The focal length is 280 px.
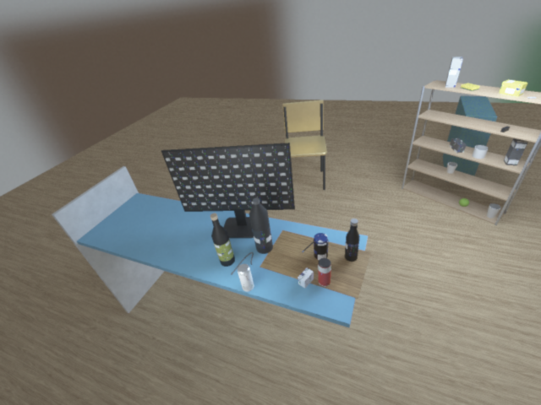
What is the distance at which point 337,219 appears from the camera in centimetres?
268.1

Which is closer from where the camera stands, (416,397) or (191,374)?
(416,397)

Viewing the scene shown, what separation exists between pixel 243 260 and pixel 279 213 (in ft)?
4.893

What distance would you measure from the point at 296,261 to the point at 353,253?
27.1cm

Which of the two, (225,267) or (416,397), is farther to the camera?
(416,397)

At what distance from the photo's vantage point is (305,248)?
1406 mm

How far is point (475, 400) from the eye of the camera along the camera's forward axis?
4.817 ft

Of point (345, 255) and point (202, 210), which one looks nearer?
point (345, 255)

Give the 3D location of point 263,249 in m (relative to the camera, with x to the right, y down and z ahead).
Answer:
(-0.036, 0.233, 1.397)

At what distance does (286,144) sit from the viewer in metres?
1.244

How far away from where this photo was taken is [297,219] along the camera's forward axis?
274.6 cm

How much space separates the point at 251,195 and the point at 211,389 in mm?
1183

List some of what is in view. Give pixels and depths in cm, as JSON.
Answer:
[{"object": "monitor", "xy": [232, 180], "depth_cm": 139.6}, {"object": "bottle", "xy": [221, 242], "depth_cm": 128.2}]

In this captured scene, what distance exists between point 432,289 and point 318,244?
1.250 meters

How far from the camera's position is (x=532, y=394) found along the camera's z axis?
1.461 meters

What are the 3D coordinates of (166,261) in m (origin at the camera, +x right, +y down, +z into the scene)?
(-0.536, 0.308, 1.453)

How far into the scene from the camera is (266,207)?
58.16 inches

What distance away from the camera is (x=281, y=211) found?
2.878 meters
